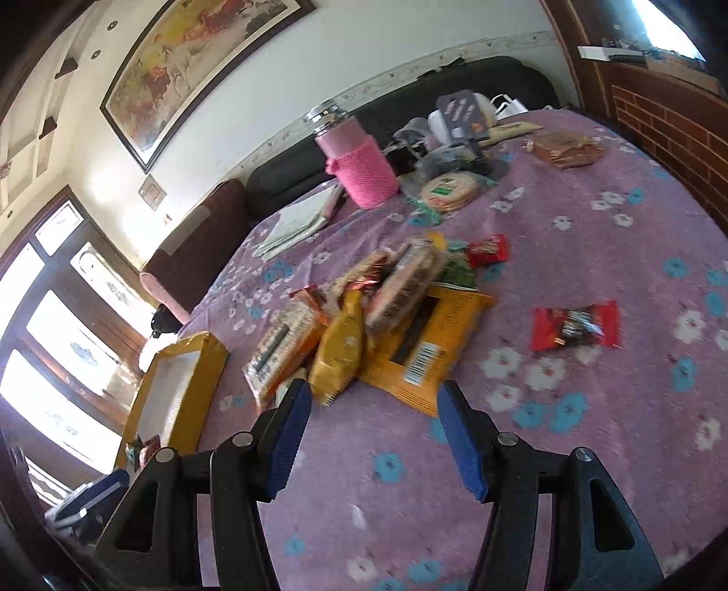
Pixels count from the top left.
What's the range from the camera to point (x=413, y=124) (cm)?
Roughly 44.2 cm.

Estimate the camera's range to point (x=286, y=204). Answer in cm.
154.2 cm.

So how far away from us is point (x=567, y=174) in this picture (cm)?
Depth: 24.1 cm.

